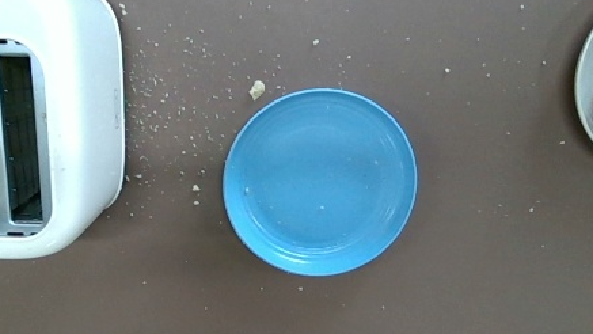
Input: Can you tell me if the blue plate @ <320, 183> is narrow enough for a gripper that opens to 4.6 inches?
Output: no
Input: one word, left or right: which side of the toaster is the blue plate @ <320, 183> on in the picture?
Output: right
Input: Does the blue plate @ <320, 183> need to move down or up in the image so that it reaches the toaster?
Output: up
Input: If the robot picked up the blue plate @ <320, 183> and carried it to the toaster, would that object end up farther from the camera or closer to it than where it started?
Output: closer
